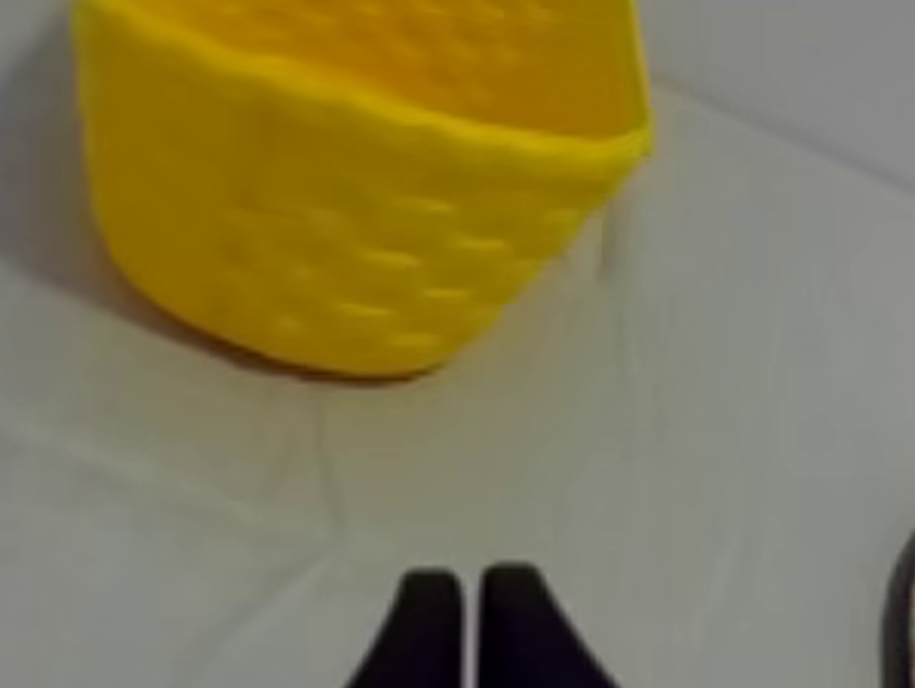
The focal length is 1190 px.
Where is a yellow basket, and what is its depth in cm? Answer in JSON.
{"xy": [357, 38], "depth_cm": 54.1}
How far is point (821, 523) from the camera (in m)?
0.450
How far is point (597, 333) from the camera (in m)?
0.494
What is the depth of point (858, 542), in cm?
44.9
